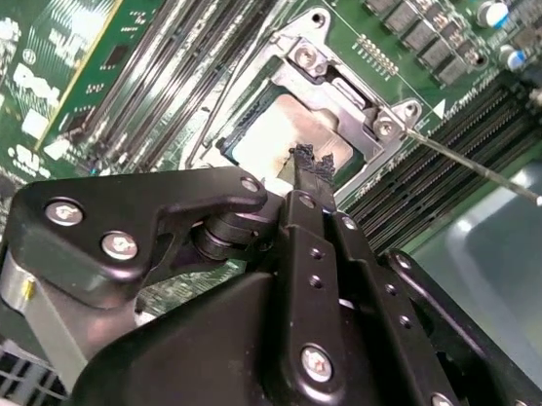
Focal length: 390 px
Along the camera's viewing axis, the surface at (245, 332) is 71mm out.
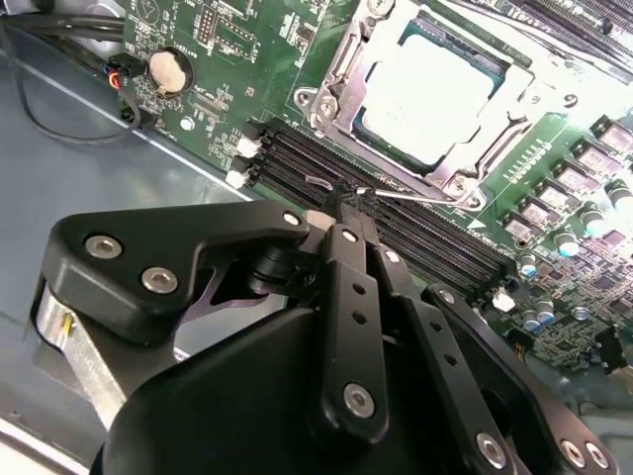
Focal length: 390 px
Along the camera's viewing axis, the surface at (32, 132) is 188mm out.
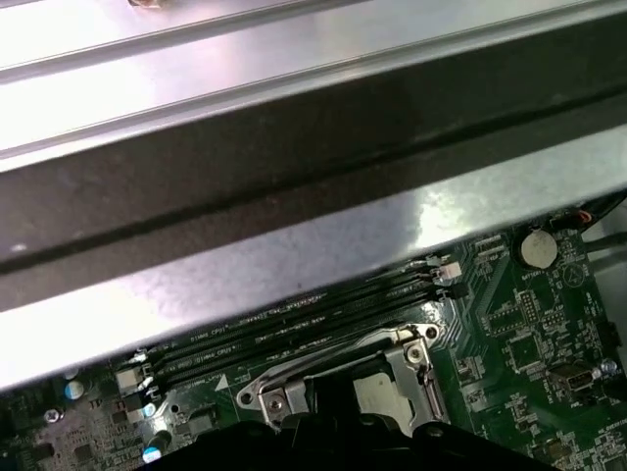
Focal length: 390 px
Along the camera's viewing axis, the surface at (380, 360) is 183mm out.
